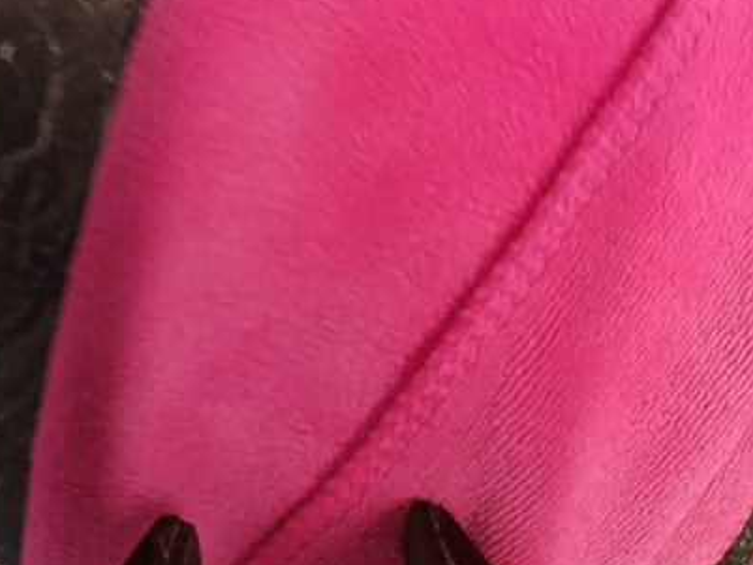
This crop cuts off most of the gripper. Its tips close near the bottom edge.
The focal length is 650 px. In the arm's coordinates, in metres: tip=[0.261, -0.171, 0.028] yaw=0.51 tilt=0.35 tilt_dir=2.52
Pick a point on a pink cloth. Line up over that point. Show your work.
Pink cloth: at (498, 201)
Where the gripper would land: (306, 526)
Error right in the image ≈ 0.028 m
Error up in the image ≈ 0.053 m
Image right, in the arm's axes = (cos(yaw), sin(yaw)) = (cos(0.51), sin(0.51)) = (0.873, 0.488)
Image up, in the arm's axes = (-sin(yaw), cos(yaw)) = (-0.488, 0.873)
Move = error right × image right + error up × image up = 0.028 × (0.873, 0.488) + 0.053 × (-0.488, 0.873) = (-0.001, 0.060) m
New position = tip + move = (0.261, -0.171) + (-0.001, 0.060) = (0.260, -0.111) m
Distance to move = √((-0.001)² + 0.060²) = 0.060 m
Already lined up (within 0.02 m)? 0.060 ≥ 0.02, so no
